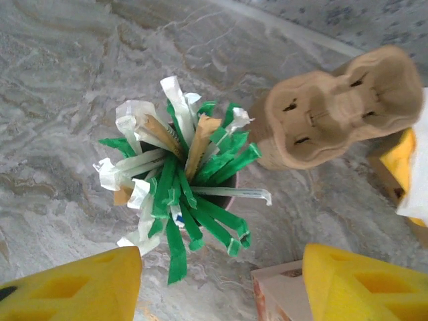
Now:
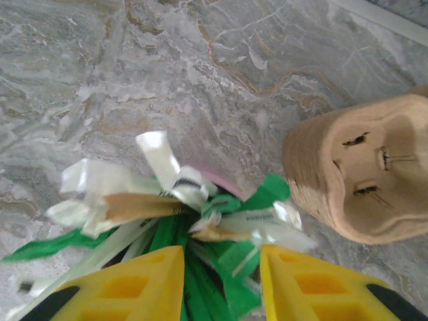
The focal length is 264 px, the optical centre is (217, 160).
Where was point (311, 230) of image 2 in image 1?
[274, 188]
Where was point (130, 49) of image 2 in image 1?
[124, 62]
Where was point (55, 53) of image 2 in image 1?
[65, 68]
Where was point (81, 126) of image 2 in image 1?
[88, 121]
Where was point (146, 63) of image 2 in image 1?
[137, 71]
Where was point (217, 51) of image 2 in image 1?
[189, 60]
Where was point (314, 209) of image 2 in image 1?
[269, 156]
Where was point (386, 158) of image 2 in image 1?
[311, 118]
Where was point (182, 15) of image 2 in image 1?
[160, 36]
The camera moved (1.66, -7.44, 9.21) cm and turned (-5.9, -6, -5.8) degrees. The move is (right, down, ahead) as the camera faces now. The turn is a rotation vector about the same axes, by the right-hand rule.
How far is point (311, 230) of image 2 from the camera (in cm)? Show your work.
Match in image 1: (274, 188)
Lens distortion: small
With the camera's turn undone = (274, 188) rotated by (5.9, 6, 5.8) degrees = (301, 168)
Parallax in y = 168 - 230 = -62 px
Pixels from centre = 168 - 160 = 8 px
Depth = (focal length * move down - pixels from centre * move ahead) / parallax = (264 * (-7.44) - 8 * 9.21) / (-62) = (-1964.16 - 73.68) / (-62) = -2037.84 / (-62) = 32.9 cm
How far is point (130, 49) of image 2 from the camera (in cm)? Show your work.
Match in image 1: (124, 62)
Lens distortion: small
With the camera's turn undone = (124, 62) rotated by (5.9, 6, 5.8) degrees = (162, 25)
Parallax in x = 162 - 130 = 32 px
Pixels from centre = 162 - 217 = -55 px
Depth = (focal length * move right - pixels from centre * move ahead) / parallax = (264 * 1.66 - (-55) * 9.21) / 32 = (438.24 - (-506.55)) / 32 = 944.79 / 32 = 29.5 cm
